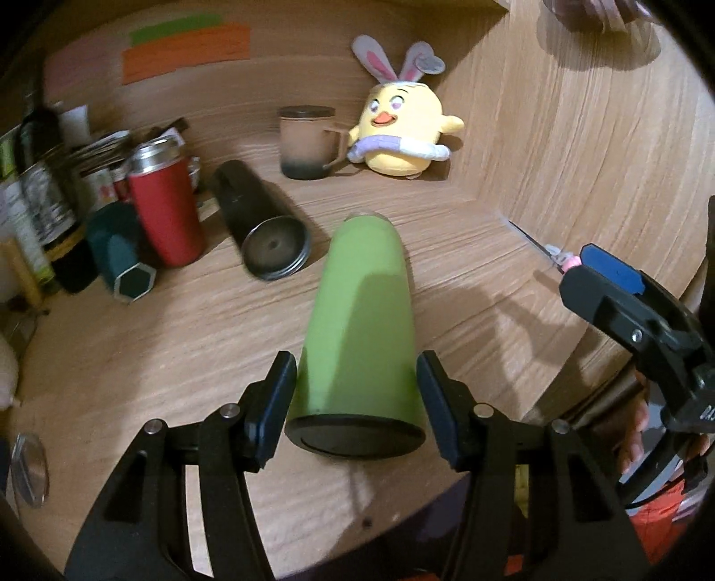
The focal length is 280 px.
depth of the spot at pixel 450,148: 43 cm
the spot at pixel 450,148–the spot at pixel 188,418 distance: 53 cm
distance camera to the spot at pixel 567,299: 9 cm
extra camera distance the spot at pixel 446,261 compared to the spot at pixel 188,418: 15 cm
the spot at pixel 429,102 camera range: 36 cm
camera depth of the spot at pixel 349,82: 40 cm
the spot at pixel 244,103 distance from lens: 34 cm
